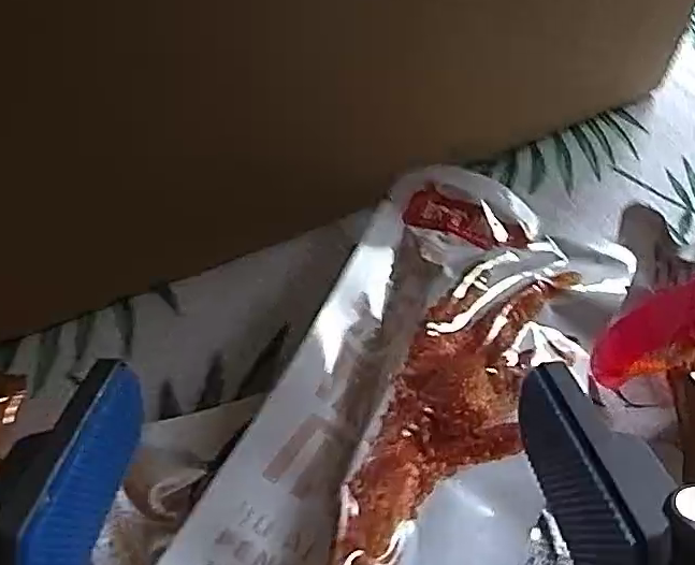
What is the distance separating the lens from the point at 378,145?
0.610 feet

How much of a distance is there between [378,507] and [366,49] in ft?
0.340

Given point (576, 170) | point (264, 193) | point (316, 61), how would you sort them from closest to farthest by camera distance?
point (316, 61)
point (264, 193)
point (576, 170)

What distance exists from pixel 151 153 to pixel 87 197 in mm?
18

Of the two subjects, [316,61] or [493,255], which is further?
[493,255]

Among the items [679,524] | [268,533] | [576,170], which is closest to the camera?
[679,524]

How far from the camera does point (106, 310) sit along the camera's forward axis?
17.7 cm

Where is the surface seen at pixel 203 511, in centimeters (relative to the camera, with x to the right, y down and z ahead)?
(-2.9, 4.7, 12.6)

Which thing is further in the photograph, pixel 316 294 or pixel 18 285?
pixel 316 294

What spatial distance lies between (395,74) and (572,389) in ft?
0.319

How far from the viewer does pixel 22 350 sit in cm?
16.5

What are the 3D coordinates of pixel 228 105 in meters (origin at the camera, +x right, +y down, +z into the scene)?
(-0.027, -0.039, 0.142)

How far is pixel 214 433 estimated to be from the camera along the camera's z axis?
0.158m

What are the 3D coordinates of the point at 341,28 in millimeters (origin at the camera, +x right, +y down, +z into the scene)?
(-1, -57, 141)

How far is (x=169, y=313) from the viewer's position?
0.179m

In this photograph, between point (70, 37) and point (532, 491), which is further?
point (532, 491)

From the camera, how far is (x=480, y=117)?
20.6cm

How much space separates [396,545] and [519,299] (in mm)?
73

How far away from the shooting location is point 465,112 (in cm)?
19.8

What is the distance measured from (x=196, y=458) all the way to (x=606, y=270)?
12.2cm

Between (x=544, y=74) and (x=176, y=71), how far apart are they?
131 millimetres

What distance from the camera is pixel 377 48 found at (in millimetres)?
153

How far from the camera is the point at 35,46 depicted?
10.4 cm
